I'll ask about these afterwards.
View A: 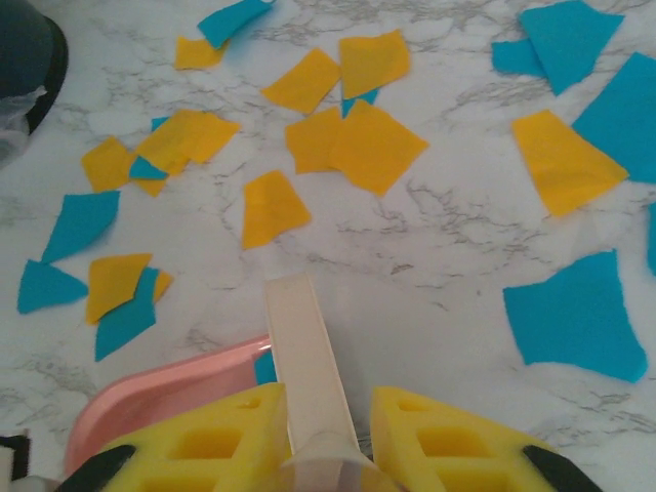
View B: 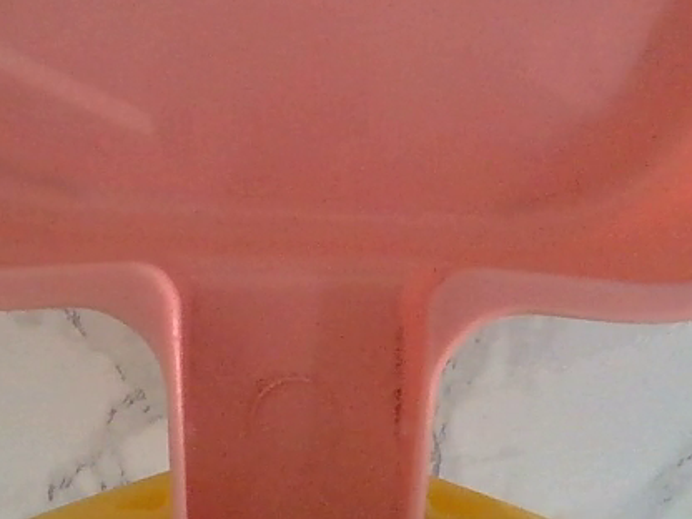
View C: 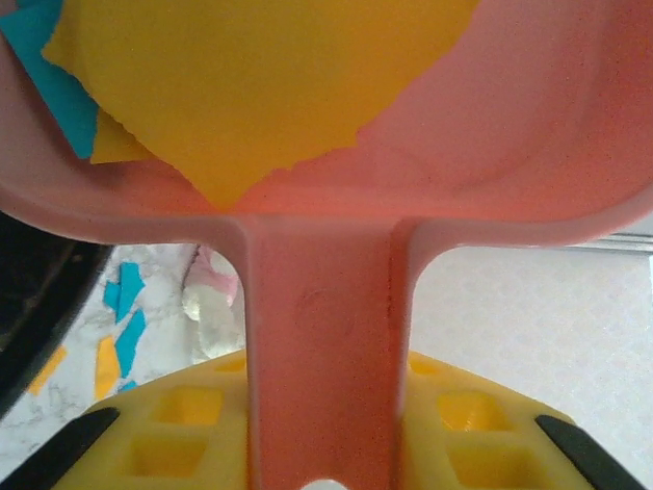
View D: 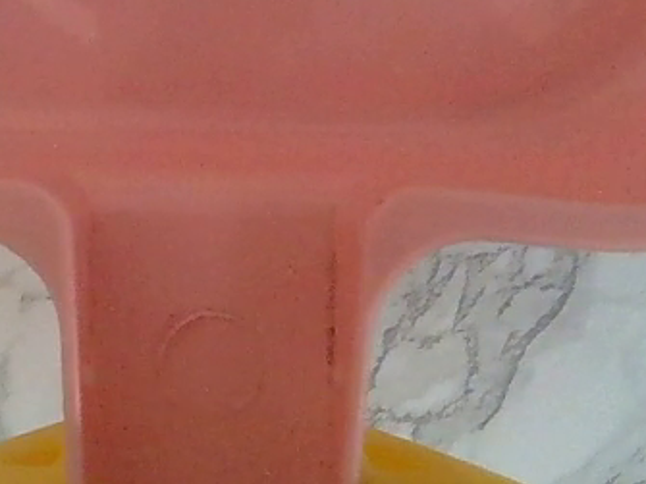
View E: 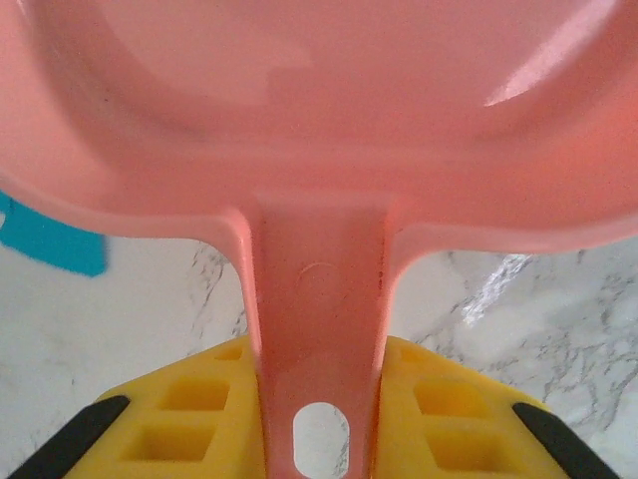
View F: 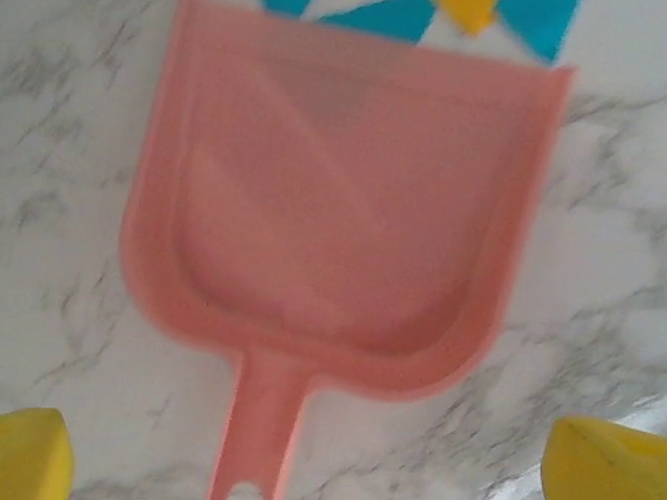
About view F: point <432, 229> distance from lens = 222 mm
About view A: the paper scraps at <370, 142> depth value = 297 mm
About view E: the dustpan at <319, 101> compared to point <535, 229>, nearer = point <535, 229>
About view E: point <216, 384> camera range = 72 mm
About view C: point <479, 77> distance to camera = 88 mm
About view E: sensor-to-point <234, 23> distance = 80 mm
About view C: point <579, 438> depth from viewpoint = 63 mm
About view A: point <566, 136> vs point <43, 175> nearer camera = point <566, 136>
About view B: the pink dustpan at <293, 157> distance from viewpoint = 93 mm
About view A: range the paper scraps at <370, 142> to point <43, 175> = 291 mm
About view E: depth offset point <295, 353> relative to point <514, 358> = -59 mm
